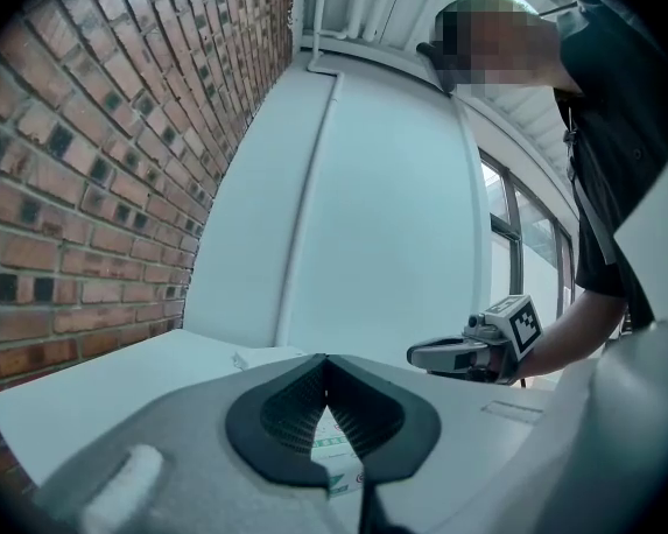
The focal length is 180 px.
How much farther the point at (x=410, y=124) is than the point at (x=223, y=205) from the camera: 225 millimeters.
Depth comparison of the point at (x=166, y=195) and the point at (x=315, y=243): the farther is the point at (x=315, y=243).
Of the point at (x=253, y=336) and the point at (x=380, y=120), nearest the camera position is the point at (x=253, y=336).
distance from the point at (x=315, y=243) to the point at (x=161, y=322) is roughly 621 millimeters
The distance from the camera to the point at (x=161, y=322) is 419 millimeters.
